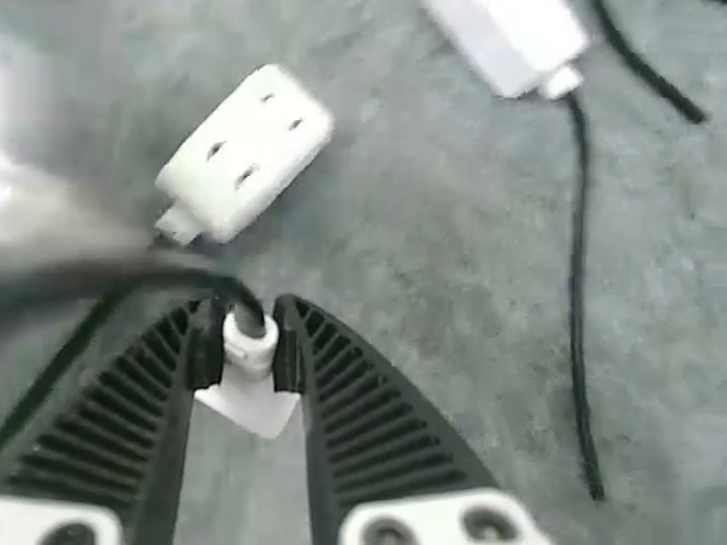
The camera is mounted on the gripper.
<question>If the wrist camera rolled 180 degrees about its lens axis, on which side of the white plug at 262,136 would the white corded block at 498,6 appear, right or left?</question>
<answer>Left</answer>
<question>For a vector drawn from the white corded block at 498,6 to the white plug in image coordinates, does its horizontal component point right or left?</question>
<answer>Left</answer>
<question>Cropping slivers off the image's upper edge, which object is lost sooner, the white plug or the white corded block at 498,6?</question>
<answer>The white corded block</answer>
